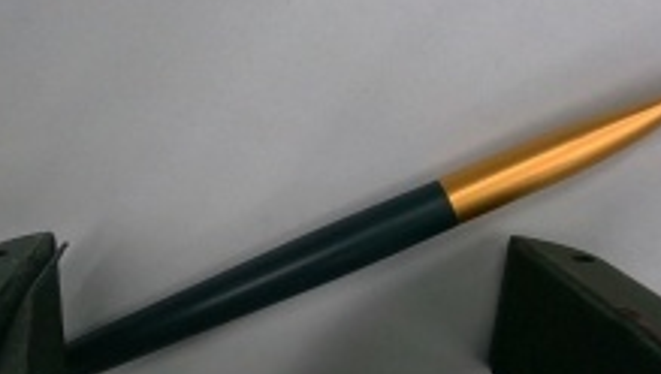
**Would you say the spot at pixel (348, 67) lies more than 71mm from where the camera is? Yes or no?**
Yes.

**What is the distance between the camera and the thin paintbrush seen at (288, 272) in mm?**
101mm.

**How far apart are the spot at pixel (647, 179) and the thin paintbrush seen at (288, 272) in real space, point to point in mm?**
55mm.

**Depth of the spot at pixel (472, 357) from the viewer in mm?**
108mm.

**Quick one: depth of the spot at pixel (212, 101) in mm?**
100mm.

**What's the depth of the spot at pixel (294, 200) in this frame in mm?**
103mm.

**Estimate depth: the spot at pixel (76, 85). Give it in mm.**
98mm.

